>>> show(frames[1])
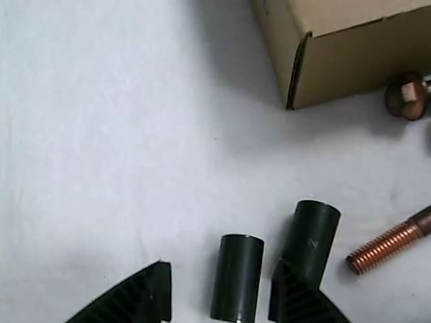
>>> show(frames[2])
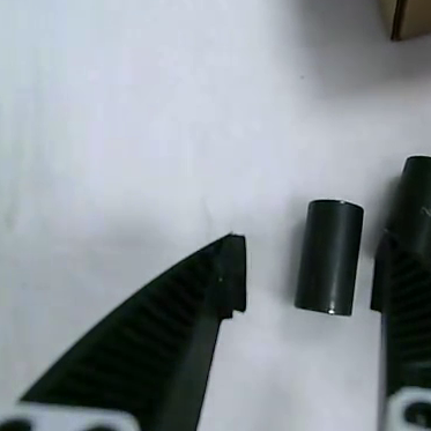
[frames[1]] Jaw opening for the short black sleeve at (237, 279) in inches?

0.7

